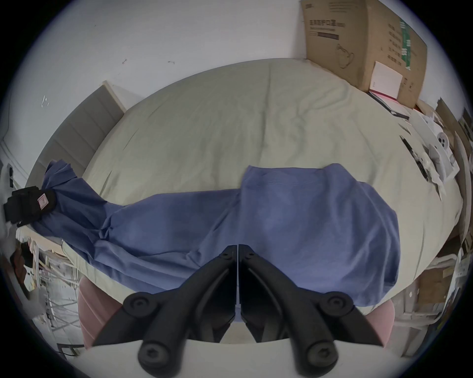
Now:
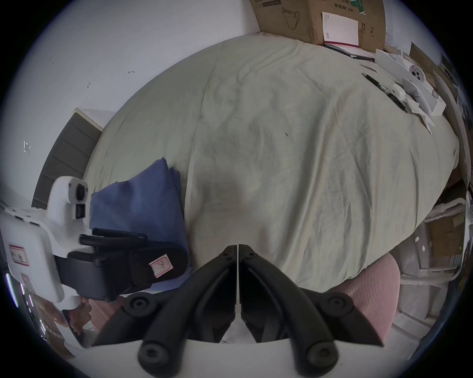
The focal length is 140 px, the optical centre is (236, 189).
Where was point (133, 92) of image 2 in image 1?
[168, 84]
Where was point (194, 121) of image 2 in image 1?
[255, 147]
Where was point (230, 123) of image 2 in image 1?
[296, 164]
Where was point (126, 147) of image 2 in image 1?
[159, 143]
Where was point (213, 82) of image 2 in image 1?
[271, 106]
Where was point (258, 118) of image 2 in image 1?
[323, 168]
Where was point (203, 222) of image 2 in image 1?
hidden
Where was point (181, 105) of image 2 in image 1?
[235, 120]
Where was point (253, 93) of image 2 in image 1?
[316, 136]
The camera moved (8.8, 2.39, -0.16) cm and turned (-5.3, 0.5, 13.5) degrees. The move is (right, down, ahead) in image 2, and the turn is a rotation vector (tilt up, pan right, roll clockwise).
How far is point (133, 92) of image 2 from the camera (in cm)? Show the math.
Same point in image 1: (168, 84)
Lens distortion: too large to triangulate
Estimated depth ≈ 70.6 cm
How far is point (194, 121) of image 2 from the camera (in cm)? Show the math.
Same point in image 1: (255, 147)
Lens distortion: too large to triangulate
Estimated depth ≈ 23.4 cm
